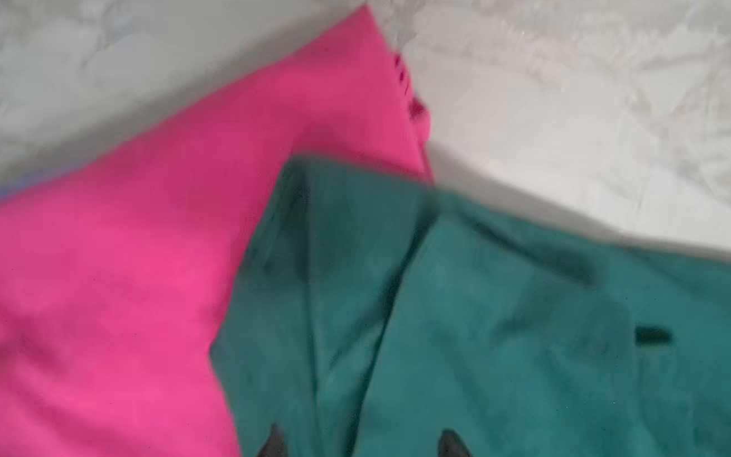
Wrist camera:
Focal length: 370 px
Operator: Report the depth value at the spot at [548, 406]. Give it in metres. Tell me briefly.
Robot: 0.169 m, roughly.
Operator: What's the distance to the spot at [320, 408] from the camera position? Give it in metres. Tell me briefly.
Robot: Around 0.152 m.
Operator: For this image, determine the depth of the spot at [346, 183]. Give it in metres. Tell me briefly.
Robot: 0.155 m from the camera.
